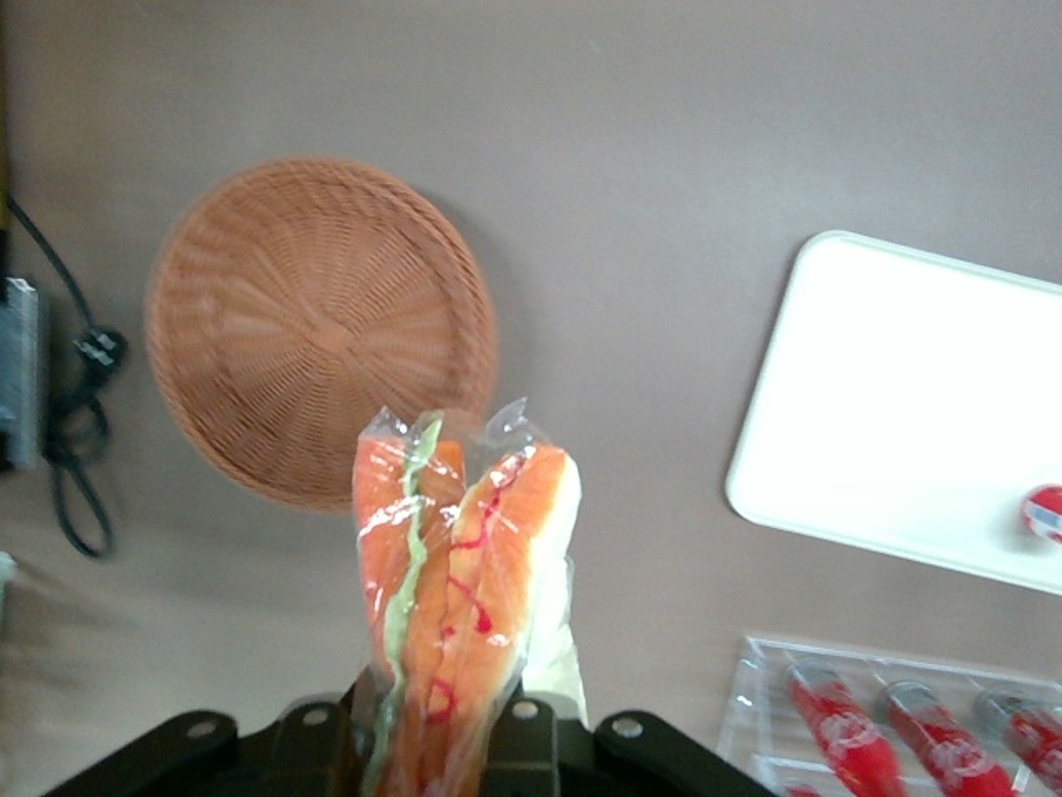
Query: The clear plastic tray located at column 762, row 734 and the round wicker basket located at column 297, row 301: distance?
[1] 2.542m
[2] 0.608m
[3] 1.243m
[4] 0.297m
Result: 2
